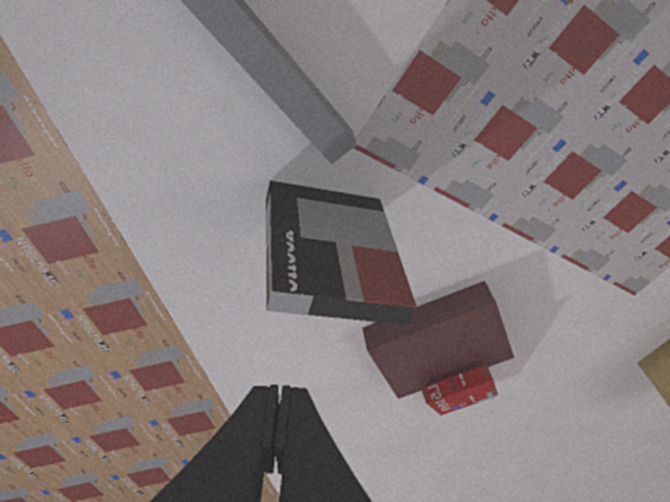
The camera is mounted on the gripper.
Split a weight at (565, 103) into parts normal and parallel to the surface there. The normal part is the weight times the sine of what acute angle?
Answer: approx. 90 degrees
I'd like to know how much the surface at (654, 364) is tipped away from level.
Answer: approx. 90 degrees
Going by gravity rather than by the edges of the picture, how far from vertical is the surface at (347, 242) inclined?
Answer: approx. 0 degrees
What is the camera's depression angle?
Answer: approx. 51 degrees
